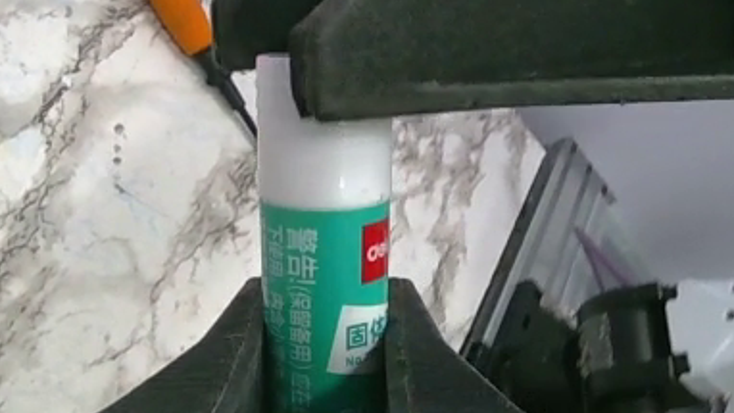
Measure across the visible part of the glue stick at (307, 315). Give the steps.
True size ≈ 1.8 cm
Edges: (266, 315), (385, 315)
Apparent size = 385 − 266 = 119 px
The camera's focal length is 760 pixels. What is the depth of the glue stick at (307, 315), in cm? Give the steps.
Depth = focal length × true size ÷ apparent size = 760 × 1.8 ÷ 119 = 11.5 cm
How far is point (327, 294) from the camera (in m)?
0.108
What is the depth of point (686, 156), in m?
0.741
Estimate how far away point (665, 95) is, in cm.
10.8
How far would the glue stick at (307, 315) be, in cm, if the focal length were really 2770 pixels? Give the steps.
Depth = focal length × true size ÷ apparent size = 2770 × 1.8 ÷ 119 = 41.9 cm
